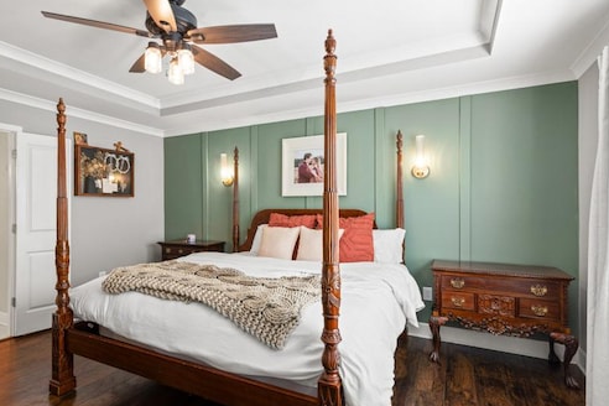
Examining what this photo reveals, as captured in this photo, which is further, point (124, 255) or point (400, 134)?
point (124, 255)

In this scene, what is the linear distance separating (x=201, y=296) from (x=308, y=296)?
57 centimetres

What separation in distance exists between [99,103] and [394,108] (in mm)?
3073

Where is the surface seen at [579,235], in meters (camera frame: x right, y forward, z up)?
(2.22, 3.00, -0.27)

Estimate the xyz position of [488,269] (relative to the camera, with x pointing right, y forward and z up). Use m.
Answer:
(1.45, 2.89, -0.53)

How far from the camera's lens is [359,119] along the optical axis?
3846 millimetres

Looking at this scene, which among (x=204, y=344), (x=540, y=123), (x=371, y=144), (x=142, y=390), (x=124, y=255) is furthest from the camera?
(x=124, y=255)

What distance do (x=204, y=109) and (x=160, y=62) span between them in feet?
6.53

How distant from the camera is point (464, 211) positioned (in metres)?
3.40

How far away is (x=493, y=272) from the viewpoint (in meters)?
2.77

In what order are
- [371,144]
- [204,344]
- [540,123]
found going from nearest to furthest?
1. [204,344]
2. [540,123]
3. [371,144]

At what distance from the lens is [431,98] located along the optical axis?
3.53m

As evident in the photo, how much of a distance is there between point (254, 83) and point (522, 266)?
297 cm

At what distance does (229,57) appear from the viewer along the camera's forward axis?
3091 mm

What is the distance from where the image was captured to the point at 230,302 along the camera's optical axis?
5.82ft

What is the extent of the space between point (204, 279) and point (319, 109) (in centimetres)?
252

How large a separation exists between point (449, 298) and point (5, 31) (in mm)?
3902

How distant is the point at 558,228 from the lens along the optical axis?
10.2 feet

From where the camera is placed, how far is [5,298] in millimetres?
3617

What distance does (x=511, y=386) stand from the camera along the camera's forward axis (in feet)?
8.22

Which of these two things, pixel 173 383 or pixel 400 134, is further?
pixel 400 134

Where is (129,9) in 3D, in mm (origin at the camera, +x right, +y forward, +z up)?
(-1144, 2324, 1261)
